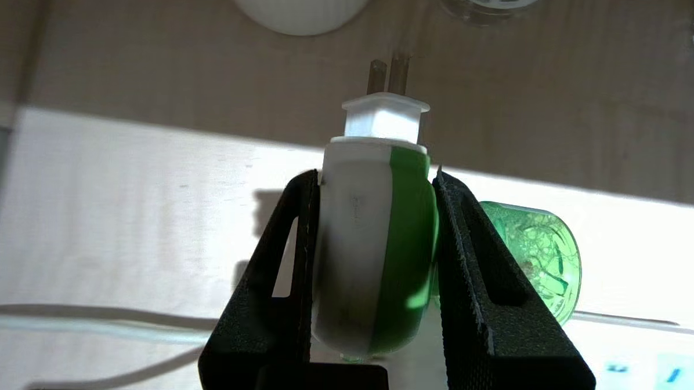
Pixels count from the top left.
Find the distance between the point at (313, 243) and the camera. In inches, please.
3.8 inches
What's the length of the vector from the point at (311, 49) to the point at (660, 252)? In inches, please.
8.8 inches
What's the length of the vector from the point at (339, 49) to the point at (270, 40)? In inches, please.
1.5 inches
